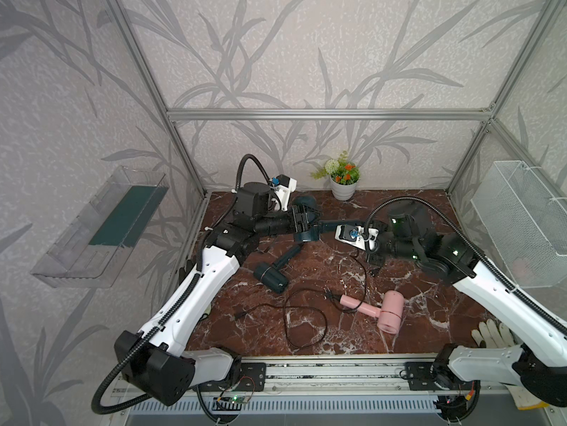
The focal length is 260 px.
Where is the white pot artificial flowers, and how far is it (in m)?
(344, 176), 1.070 m
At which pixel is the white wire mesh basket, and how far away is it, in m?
(534, 249), 0.781 m
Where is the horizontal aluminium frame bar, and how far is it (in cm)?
(295, 114), 98.3 cm
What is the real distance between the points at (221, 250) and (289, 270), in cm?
50.6
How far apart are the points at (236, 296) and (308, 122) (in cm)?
69.4
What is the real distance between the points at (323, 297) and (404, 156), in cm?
68.8
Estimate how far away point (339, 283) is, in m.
0.941
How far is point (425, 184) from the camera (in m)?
1.261
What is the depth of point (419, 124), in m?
1.026
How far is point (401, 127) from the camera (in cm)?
103.0
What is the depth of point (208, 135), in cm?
104.3
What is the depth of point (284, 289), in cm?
90.6
